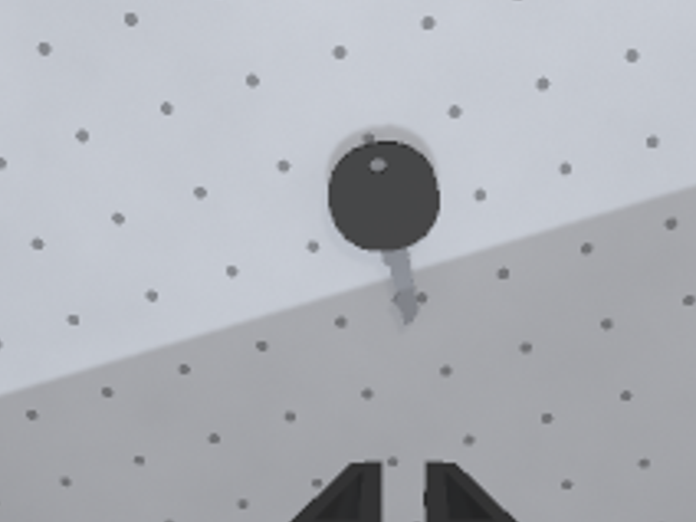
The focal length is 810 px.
Looking through the camera, the point at (x=402, y=261) is about 21 cm away.
The key located at (x=385, y=208) appears at a camera distance of 20 cm.
The point at (x=366, y=326) lies at roughly 22 cm from the camera.
The camera sees the point at (x=169, y=241) at a depth of 21 cm.
The z-distance from the camera to the point at (x=602, y=277) is 21 cm.
Out of the point at (x=21, y=494) and the point at (x=362, y=77), closest to the camera is the point at (x=362, y=77).
The point at (x=507, y=228) has a depth from the camera of 20 cm.
